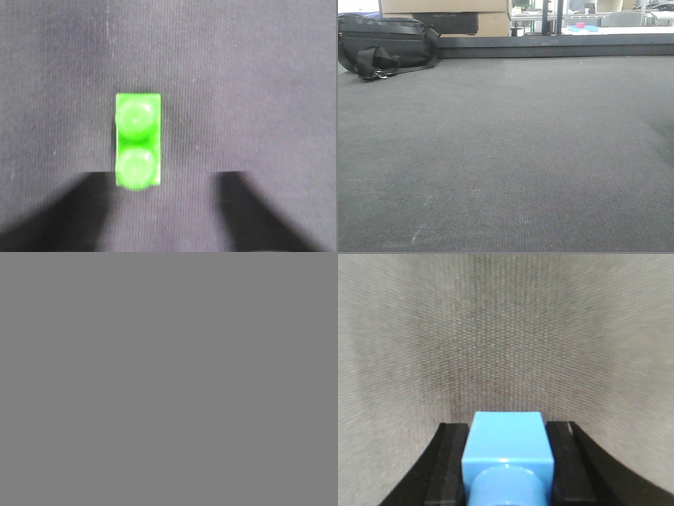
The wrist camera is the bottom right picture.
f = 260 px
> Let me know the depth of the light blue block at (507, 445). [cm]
8.7 cm
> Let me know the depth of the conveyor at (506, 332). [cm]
13.4 cm
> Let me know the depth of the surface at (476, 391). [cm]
14.3 cm
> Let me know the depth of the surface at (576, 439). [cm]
9.6 cm
